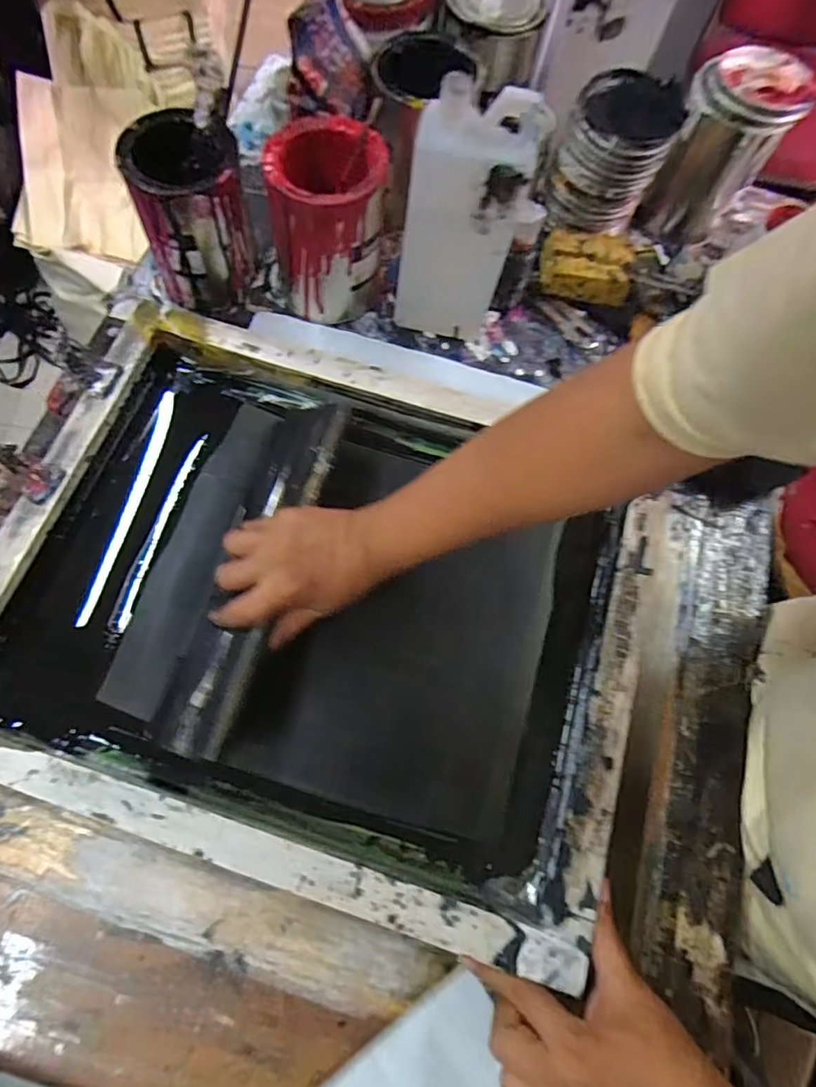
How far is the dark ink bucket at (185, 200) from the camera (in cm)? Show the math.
Endpoints: (160, 109), (236, 310)
Real span: about 22.0 cm
Apparent span = sqrt((236 - 160)^2 + (310 - 109)^2) = 215 px
Focal length: about 550 px
Depth = focal length * real span / apparent span = 550 * 22.0 / 215 = 56.3 cm
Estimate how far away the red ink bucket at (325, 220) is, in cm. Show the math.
Endpoints: (325, 115), (325, 325)
Real span: about 20.8 cm
Apparent span = 325 - 115 = 210 px
Depth = focal length * real span / apparent span = 550 * 20.8 / 210 = 54.5 cm
